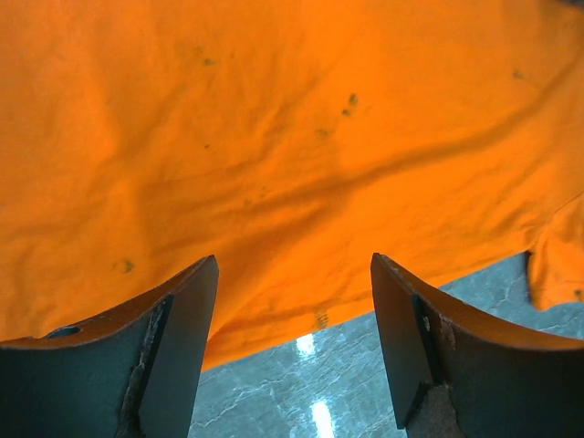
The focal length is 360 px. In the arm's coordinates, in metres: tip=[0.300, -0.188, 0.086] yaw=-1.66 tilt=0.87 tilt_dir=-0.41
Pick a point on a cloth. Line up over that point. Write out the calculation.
Cloth: pixel (290, 140)
Spot straight below the gripper: (252, 244)
Gap right in the picture ~ 0.023 m
Gap up in the picture ~ 0.063 m
Picture right, in the arm's axes = (cos(yaw), sin(yaw)) = (cos(-1.66), sin(-1.66)) = (-0.089, -0.996)
Picture up, in the arm's axes = (-sin(yaw), cos(yaw)) = (0.996, -0.089)
Move = gap right * picture right + gap up * picture up = 0.023 * (-0.089, -0.996) + 0.063 * (0.996, -0.089) = (0.061, -0.029) m
Target = tip + move = (0.300, -0.188) + (0.061, -0.029) = (0.361, -0.217) m
Distance to move = sqrt(0.061**2 + (-0.029)**2) = 0.068 m
Lined up before the move (within 0.02 m)? 0.068 >= 0.02, so no
